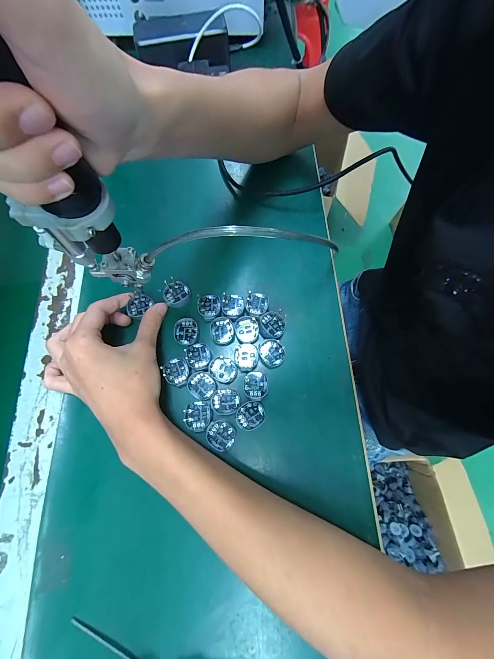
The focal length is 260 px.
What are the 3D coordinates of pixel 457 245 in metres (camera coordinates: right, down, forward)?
(0.181, -0.072, 0.220)

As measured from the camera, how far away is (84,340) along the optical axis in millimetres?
218

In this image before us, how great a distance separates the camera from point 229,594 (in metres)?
0.21

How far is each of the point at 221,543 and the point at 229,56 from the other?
1.963 feet

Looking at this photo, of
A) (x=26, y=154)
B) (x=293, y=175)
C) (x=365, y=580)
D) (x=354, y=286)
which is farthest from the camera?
(x=354, y=286)

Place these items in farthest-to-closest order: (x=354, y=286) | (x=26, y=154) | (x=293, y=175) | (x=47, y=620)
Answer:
(x=354, y=286)
(x=293, y=175)
(x=47, y=620)
(x=26, y=154)

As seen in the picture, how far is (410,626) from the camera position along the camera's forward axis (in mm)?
152

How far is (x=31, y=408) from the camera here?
0.849ft

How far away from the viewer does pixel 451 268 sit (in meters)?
0.22

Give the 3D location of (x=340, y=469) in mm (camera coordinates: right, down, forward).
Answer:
(88, 132, 241)

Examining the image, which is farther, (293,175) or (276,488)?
(293,175)

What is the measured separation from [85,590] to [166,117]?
1.166 feet

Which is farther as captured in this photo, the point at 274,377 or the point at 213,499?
the point at 274,377

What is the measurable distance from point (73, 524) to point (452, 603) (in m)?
0.29

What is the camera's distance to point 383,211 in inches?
45.59

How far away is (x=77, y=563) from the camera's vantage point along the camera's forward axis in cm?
21.9

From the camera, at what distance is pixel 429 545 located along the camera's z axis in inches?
26.68

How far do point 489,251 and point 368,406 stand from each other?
0.29m

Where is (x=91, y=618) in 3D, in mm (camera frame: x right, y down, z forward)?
(-127, 237, 210)

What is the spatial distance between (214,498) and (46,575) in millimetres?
166

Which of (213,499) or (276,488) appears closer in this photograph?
(213,499)

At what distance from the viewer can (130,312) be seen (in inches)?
10.94

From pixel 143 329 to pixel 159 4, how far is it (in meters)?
0.48
